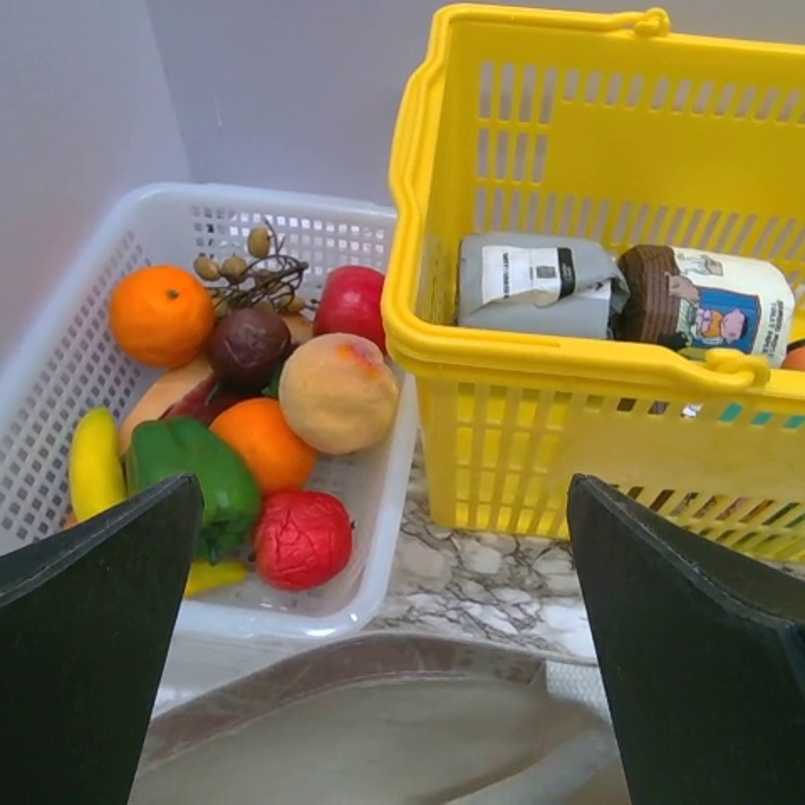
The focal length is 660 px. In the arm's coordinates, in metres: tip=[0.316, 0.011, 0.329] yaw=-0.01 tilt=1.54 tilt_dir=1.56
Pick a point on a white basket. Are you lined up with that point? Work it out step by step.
White basket: pixel (20, 403)
Where the gripper would land if it went straight down: (375, 752)
Gap right in the picture ≈ -0.235 m
Gap up in the picture ≈ 0.185 m
Picture right, in the arm's axes = (cos(yaw), sin(yaw)) = (cos(-0.01), sin(-0.01)) = (1.000, -0.010)
Picture up, in the arm's axes = (-sin(yaw), cos(yaw)) = (0.010, 1.000)
Move = gap right × picture right + gap up × picture up = -0.235 × (1.000, -0.010) + 0.185 × (0.010, 1.000) = (-0.233, 0.187) m
Target = tip + move = (0.316, 0.011) + (-0.233, 0.187) = (0.083, 0.198) m
Length of the move = √((-0.233)² + 0.187²) = 0.299 m
Lined up (within 0.02 m)? 0.299 ≥ 0.02, so no
